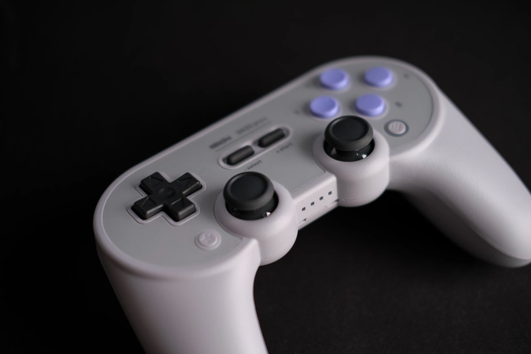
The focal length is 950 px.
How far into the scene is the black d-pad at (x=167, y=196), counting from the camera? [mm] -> about 327mm
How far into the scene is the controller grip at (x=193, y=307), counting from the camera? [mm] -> about 308mm
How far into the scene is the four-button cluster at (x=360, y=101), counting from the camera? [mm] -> about 358mm
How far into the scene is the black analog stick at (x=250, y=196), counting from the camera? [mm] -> about 315mm
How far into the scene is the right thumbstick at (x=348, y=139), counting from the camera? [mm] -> about 332mm
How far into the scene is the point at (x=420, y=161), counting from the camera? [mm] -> about 345mm
